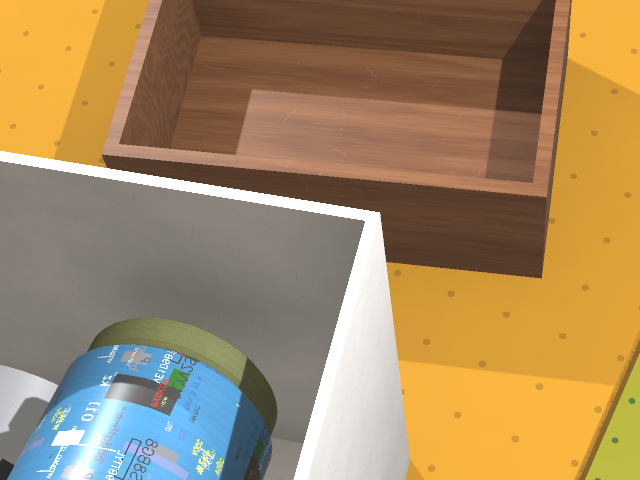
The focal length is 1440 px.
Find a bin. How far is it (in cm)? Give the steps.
Position in the image: (361, 113)
Edge pixels: (120, 93), (557, 139)
Apparent size = √((557 − 120)² + (139 − 93)²) = 439 px
True size ≈ 21.7 cm
Depth = focal length × true size / apparent size = 1440 × 21.7 / 439 = 71.2 cm
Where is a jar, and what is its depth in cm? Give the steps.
Position in the image: (154, 410)
Edge pixels: (51, 398), (274, 398)
Apparent size = 274 − 51 = 223 px
True size ≈ 8.6 cm
Depth = focal length × true size / apparent size = 1440 × 8.6 / 223 = 55.5 cm
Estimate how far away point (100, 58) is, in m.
0.830
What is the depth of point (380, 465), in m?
0.594
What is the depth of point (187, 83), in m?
0.810
